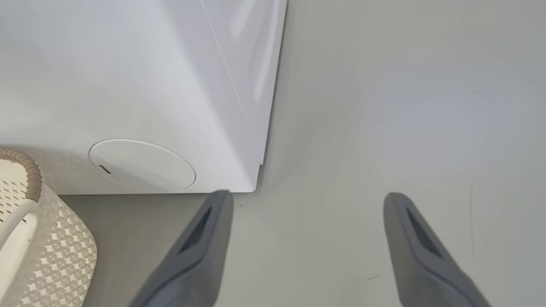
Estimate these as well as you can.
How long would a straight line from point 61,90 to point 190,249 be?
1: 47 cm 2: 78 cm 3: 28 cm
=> 3
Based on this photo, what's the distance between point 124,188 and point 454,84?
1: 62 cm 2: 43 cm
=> 2
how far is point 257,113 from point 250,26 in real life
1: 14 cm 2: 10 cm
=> 2
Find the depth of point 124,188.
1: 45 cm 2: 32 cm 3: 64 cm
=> 1
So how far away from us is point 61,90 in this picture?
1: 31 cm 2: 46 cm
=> 1
